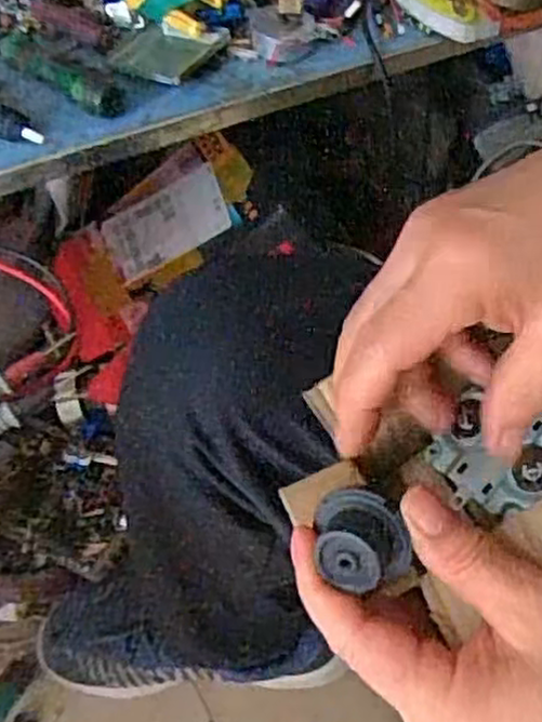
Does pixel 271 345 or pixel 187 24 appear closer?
pixel 187 24

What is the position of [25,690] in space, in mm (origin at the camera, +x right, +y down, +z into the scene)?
(-217, 298, 819)

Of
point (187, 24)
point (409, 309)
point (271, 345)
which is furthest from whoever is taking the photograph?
point (271, 345)

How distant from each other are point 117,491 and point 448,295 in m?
0.58

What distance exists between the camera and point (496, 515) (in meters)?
0.33

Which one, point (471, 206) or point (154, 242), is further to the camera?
point (154, 242)

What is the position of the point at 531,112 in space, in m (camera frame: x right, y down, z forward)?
(0.342, -0.327, 0.931)

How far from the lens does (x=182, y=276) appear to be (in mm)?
738

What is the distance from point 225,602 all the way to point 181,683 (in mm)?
102

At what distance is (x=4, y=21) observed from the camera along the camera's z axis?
616 millimetres

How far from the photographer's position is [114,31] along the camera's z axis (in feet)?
1.97

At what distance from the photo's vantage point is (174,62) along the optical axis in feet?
1.89

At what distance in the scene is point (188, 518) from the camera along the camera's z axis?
76.6 cm

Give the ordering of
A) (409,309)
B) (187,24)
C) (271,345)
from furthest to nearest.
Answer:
1. (271,345)
2. (187,24)
3. (409,309)

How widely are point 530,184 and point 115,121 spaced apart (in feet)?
1.18

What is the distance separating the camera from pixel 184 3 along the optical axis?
56.4 cm

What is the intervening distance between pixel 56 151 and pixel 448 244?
1.181ft

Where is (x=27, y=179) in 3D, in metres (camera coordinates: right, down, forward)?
(-0.157, -0.126, 0.541)

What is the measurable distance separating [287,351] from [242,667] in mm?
279

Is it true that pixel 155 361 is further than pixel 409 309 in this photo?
Yes

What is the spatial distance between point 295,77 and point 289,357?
0.877ft

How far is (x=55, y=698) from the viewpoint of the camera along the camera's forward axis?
2.664ft

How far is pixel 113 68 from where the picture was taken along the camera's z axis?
56.7 cm
